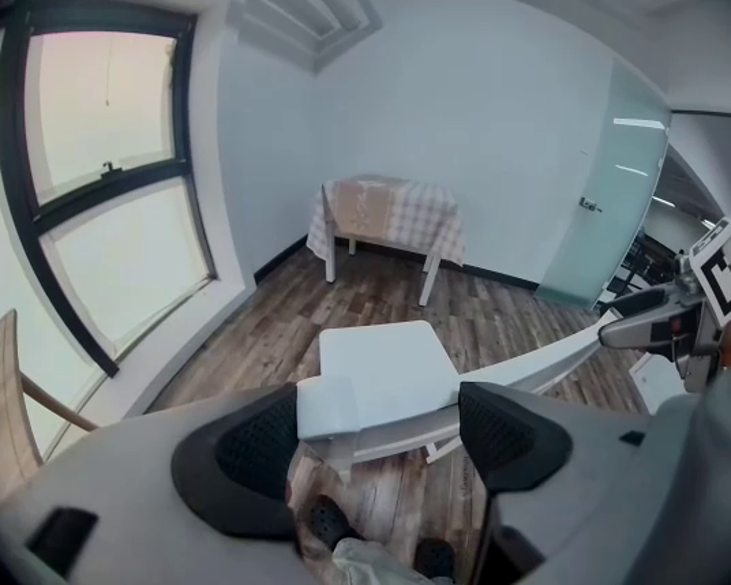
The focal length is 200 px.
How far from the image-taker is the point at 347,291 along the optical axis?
1524 mm

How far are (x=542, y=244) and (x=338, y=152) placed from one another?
2.021 meters

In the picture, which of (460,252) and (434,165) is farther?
(434,165)

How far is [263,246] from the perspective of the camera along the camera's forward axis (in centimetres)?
145.6

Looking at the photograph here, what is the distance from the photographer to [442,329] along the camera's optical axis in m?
1.289

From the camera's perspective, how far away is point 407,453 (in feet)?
2.355

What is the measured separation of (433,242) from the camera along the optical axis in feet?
3.790

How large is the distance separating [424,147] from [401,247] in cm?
87.9

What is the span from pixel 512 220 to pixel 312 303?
1764mm

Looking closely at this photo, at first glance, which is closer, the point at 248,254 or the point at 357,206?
the point at 357,206

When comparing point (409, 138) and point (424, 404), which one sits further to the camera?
point (409, 138)

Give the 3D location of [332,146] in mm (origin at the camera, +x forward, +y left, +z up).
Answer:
(1545, 307, 1247)

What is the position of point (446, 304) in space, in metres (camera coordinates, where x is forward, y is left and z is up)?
(1.493, -0.614, -0.096)

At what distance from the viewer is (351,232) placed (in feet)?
4.048

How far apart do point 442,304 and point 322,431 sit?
1.540 metres

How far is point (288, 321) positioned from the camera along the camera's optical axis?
125.0 cm

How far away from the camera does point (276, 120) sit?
1.107 meters
